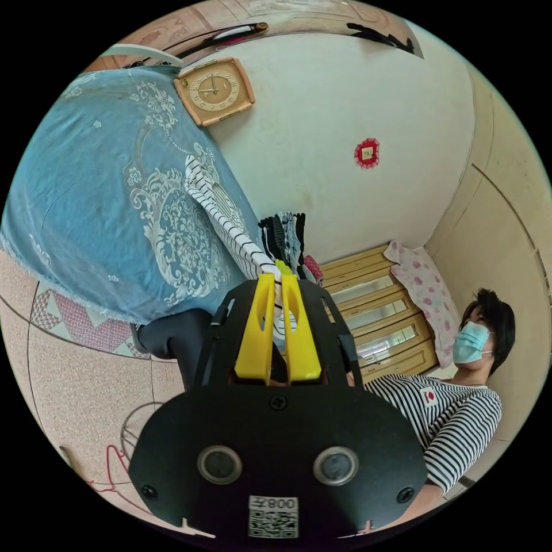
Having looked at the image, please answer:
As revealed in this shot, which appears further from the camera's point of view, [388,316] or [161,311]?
[388,316]

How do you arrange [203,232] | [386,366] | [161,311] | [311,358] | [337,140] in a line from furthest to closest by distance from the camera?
[386,366] → [337,140] → [203,232] → [161,311] → [311,358]

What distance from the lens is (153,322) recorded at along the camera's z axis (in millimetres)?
354

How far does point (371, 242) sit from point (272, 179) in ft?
5.767

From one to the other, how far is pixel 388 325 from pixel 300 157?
2.140m

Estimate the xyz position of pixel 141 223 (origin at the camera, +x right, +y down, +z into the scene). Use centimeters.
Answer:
(-28.7, -12.0, 25.5)

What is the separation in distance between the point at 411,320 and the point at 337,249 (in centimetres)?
145.0

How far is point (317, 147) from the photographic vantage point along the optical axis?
3.099 feet

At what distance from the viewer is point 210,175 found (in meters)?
0.669

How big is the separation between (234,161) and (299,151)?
0.478 meters

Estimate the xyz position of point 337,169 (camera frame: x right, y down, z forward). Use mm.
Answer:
(506, -942, 1126)

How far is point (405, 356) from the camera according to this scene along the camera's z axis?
1555 mm

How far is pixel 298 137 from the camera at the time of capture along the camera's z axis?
2.850ft

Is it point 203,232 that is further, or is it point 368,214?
point 368,214

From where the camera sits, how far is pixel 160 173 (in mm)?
327

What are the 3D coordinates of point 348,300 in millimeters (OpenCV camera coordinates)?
(985, 265, 2102)

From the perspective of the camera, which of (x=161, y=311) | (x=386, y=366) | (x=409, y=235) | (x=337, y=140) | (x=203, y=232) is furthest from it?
(x=409, y=235)

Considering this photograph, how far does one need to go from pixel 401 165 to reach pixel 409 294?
5.164ft

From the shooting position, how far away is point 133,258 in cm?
23.1

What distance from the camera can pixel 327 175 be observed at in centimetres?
117.2

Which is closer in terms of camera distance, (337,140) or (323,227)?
(337,140)

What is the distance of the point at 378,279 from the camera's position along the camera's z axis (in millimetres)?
2048

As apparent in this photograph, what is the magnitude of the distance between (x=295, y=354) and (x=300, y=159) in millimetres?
1368
